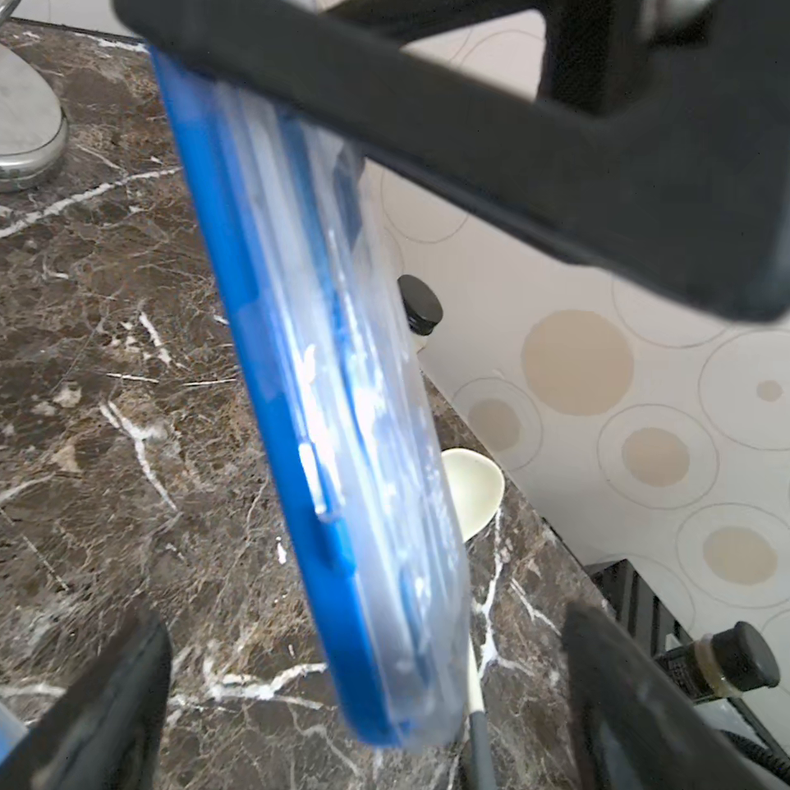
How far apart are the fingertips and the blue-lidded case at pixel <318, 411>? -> Around 4.4 cm, I'd say.
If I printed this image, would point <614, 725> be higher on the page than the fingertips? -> No.
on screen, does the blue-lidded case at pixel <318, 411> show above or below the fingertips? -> In the image, the blue-lidded case at pixel <318, 411> is above the fingertips.
